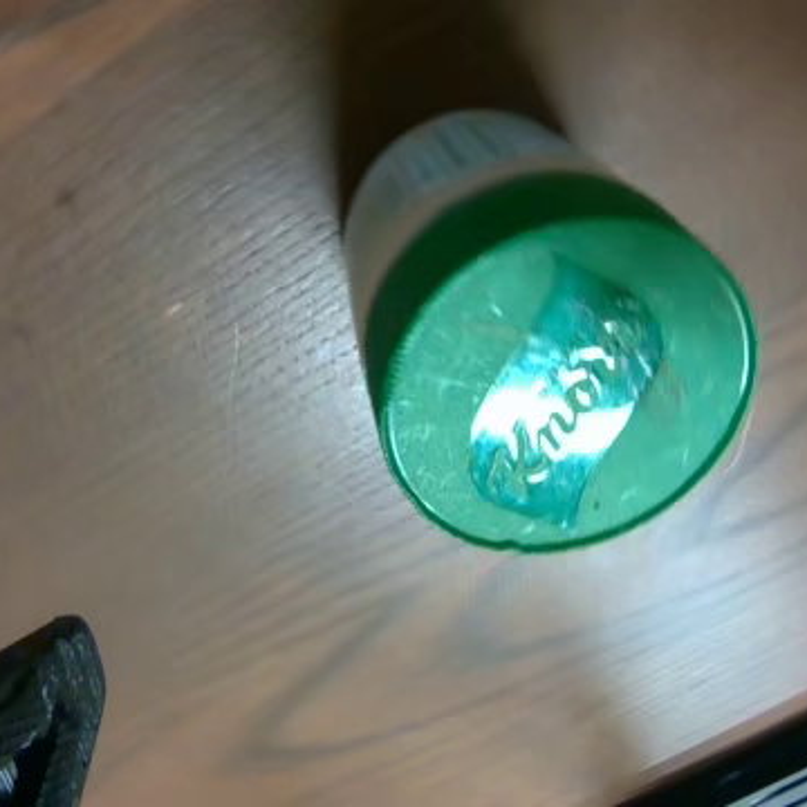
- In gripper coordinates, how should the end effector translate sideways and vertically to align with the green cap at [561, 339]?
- 18 mm right, 30 mm up.
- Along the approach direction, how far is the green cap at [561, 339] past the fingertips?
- 42 mm.
